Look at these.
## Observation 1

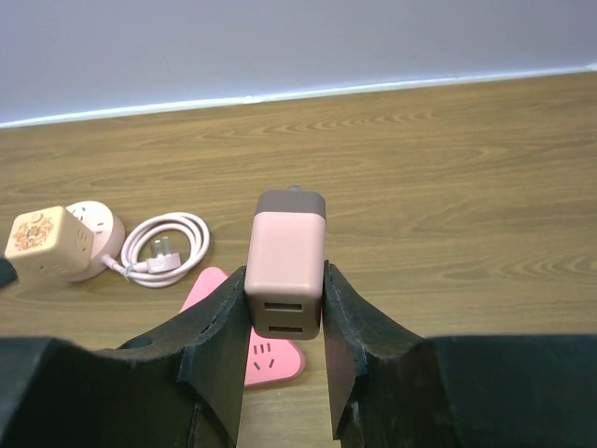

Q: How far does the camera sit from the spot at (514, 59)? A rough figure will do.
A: 21 inches.
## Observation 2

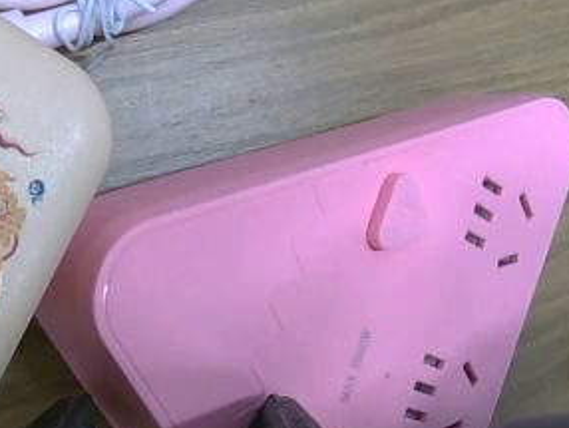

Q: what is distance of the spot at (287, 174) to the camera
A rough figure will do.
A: 6 inches.
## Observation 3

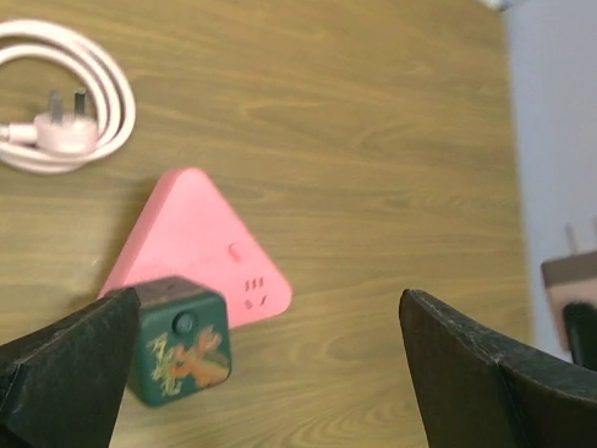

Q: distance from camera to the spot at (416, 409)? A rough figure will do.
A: 19 inches.
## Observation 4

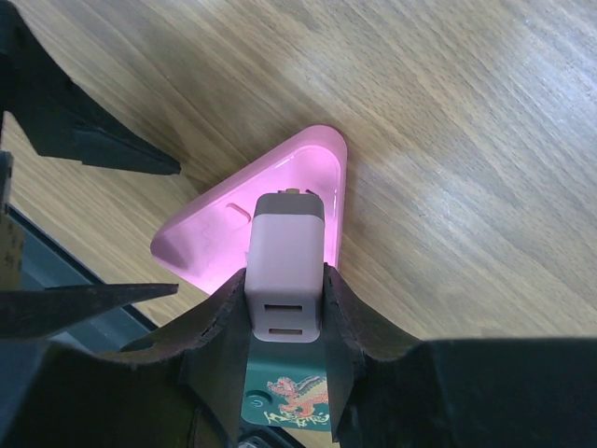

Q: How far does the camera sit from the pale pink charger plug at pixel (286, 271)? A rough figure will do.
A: 5 inches.
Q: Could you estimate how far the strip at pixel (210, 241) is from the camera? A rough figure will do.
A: 9 inches.
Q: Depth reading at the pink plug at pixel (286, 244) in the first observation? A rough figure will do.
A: 5 inches.
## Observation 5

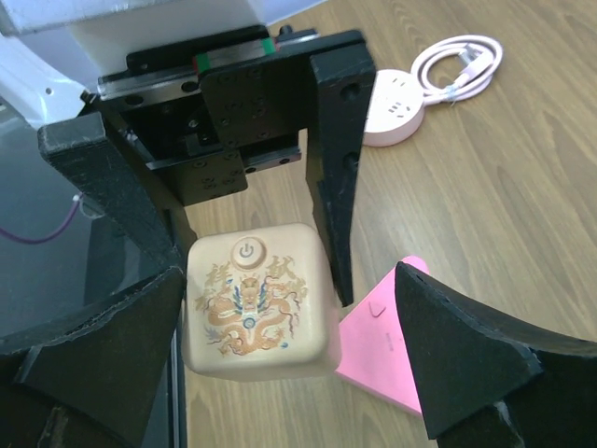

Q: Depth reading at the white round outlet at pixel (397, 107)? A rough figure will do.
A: 17 inches.
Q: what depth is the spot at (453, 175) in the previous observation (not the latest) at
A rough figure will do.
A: 7 inches.
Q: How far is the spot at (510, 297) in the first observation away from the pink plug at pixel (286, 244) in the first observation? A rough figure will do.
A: 13 inches.
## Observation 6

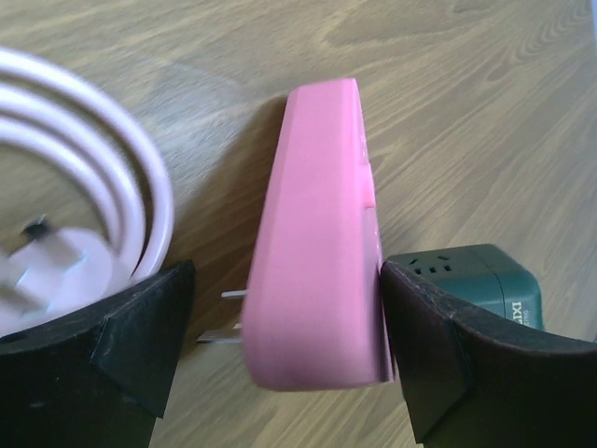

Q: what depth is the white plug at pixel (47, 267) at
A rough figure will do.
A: 5 inches.
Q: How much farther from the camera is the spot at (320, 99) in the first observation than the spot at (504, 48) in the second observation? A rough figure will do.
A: 13 inches.
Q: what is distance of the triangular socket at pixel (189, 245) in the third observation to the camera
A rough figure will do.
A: 13 inches.
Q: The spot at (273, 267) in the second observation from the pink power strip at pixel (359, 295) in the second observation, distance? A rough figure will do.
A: 1 inch.
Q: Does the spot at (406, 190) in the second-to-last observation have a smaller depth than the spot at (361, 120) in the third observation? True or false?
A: True.
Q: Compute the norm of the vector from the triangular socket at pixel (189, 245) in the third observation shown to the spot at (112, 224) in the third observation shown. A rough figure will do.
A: 2 inches.
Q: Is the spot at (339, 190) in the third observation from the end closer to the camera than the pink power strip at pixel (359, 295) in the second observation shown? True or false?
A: False.
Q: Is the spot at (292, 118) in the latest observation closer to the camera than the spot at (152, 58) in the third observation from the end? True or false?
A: True.
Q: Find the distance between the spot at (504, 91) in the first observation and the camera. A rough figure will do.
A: 20 inches.
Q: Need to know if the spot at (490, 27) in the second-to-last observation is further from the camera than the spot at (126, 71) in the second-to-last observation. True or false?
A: True.
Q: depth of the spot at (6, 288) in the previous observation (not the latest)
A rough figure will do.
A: 21 inches.
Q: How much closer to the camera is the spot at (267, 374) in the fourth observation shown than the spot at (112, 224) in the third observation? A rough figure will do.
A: 6 inches.
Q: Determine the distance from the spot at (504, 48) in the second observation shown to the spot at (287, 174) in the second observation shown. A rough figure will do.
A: 4 inches.
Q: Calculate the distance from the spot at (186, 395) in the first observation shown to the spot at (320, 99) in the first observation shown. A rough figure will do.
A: 21 inches.
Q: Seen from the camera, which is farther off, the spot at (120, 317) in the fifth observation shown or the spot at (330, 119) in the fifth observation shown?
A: The spot at (330, 119) in the fifth observation shown.
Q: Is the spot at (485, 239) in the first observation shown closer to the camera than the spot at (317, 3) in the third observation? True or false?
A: True.
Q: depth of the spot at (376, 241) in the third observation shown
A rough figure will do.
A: 19 inches.
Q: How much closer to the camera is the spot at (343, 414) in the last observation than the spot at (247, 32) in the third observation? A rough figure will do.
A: 9 inches.
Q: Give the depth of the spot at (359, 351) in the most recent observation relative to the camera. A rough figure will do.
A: 4 inches.
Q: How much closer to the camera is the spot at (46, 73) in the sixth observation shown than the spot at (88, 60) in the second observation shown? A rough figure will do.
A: 2 inches.
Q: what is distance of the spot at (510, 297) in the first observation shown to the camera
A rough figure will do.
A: 14 inches.
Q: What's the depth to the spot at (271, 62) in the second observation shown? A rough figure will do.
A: 8 inches.
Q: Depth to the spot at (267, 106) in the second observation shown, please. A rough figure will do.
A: 8 inches.
